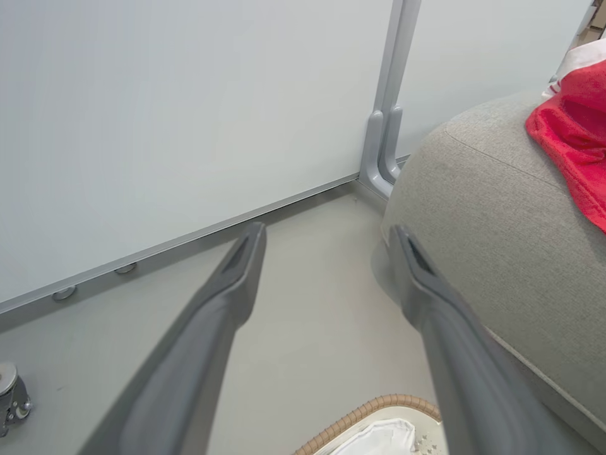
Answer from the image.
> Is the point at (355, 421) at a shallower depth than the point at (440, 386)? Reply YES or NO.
NO.
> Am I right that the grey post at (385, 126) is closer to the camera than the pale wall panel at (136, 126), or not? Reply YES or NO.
NO.
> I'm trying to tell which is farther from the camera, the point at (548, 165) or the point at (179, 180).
The point at (179, 180).
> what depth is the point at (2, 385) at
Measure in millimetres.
Roughly 377 millimeters.
